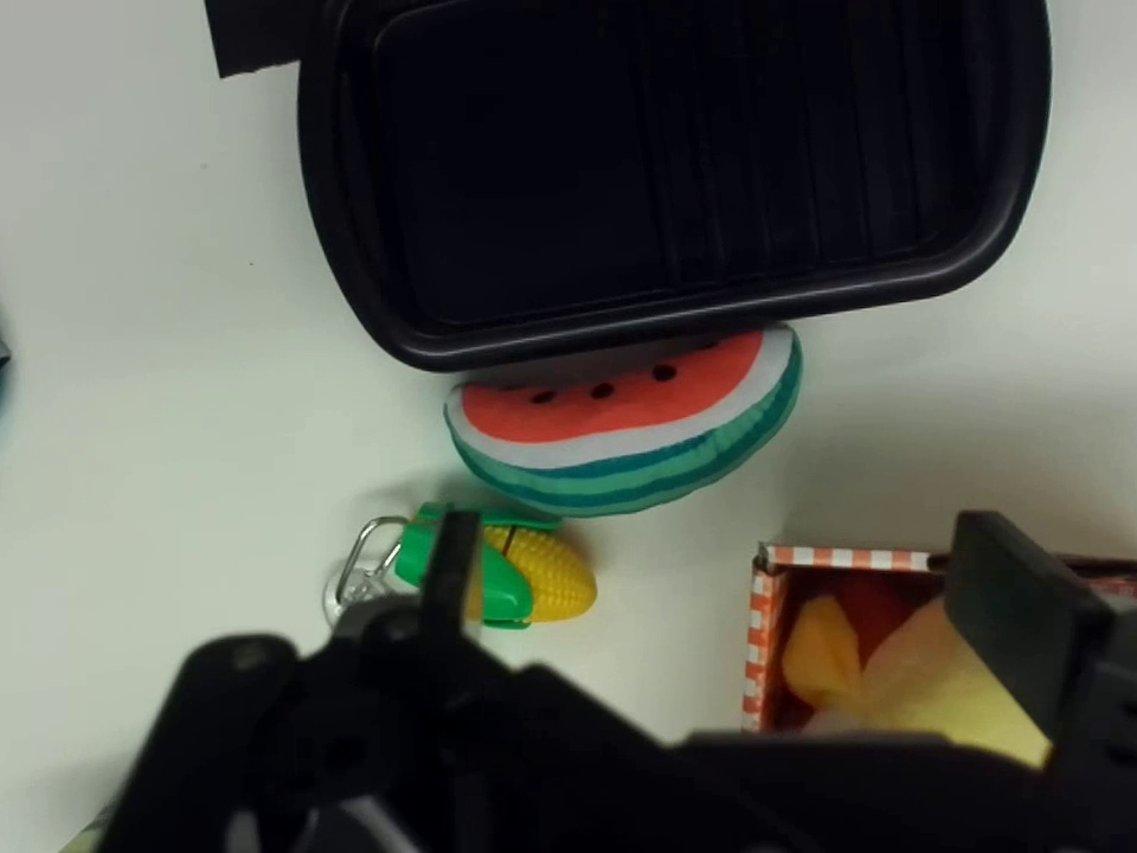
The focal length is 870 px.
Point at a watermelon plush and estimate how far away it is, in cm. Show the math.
Location: (602, 448)
Edge pixels: (465, 464), (793, 402)
Apparent span = √((793 - 465)² + (464 - 402)²) = 334 px
Physical span ≈ 12.1 cm
Depth = focal length × physical span / apparent span = 870 × 12.1 / 334 = 31.5 cm
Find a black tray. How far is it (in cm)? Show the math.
Location: (612, 173)
Edge pixels: (306, 184), (1030, 184)
Apparent span = 1030 - 306 = 724 px
Physical span ≈ 25.2 cm
Depth = focal length × physical span / apparent span = 870 × 25.2 / 724 = 30.3 cm
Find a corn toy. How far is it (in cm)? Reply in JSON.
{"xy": [538, 578], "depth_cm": 33.1}
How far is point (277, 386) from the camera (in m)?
0.370
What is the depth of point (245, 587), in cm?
38.9
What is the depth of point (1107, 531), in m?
0.329
